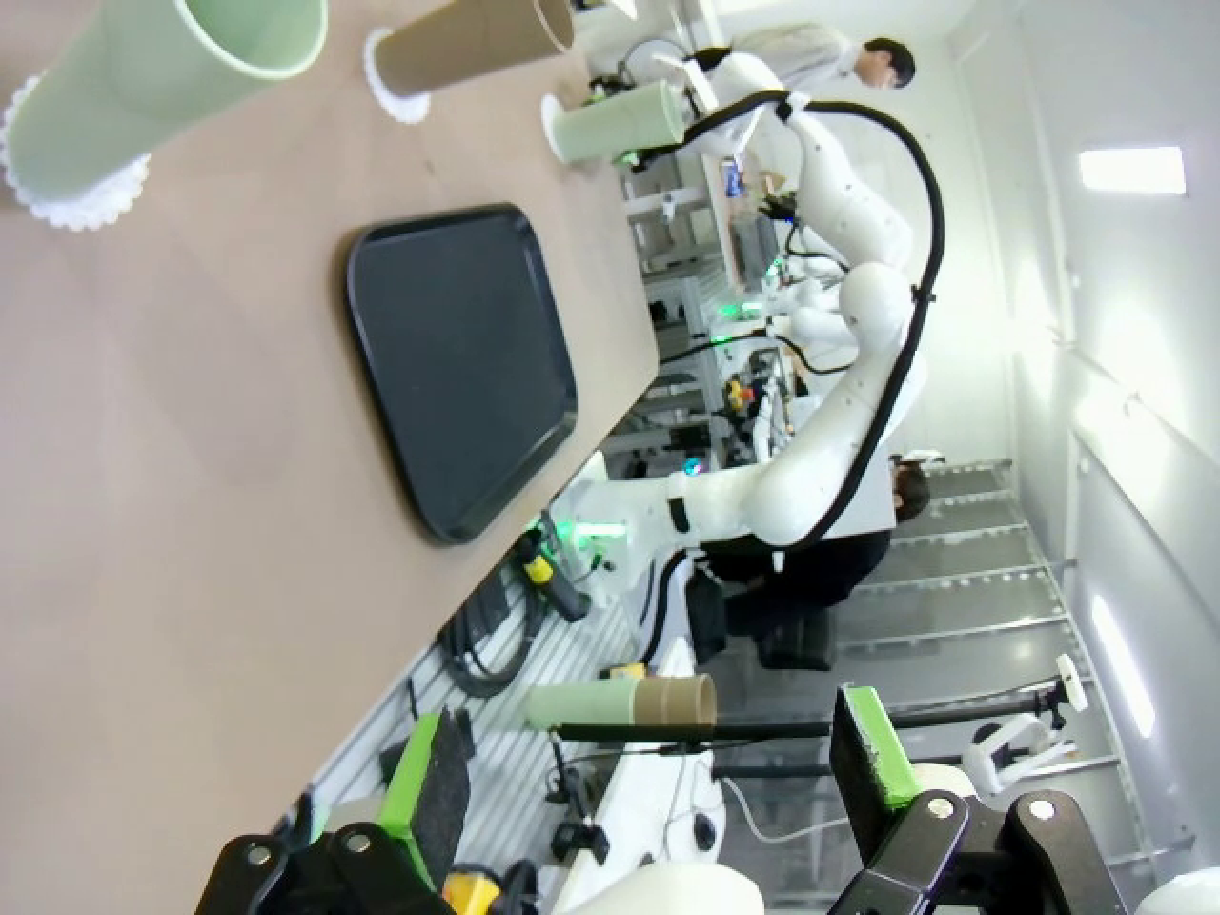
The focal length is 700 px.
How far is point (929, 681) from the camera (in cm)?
346.6
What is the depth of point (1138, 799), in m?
2.39
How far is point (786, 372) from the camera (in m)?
2.92
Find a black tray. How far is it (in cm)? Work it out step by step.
Pixel: (450, 304)
Edges: (427, 218), (504, 505)
Span in pixels = sqrt((504 - 427)**2 + (505 - 218)**2) = 297 px
Physical span ~ 26.4 cm
Depth = focal length * physical span / span in pixels = 700 * 26.4 / 297 = 62.2 cm
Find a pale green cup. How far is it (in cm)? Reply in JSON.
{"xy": [149, 67], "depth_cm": 17.8}
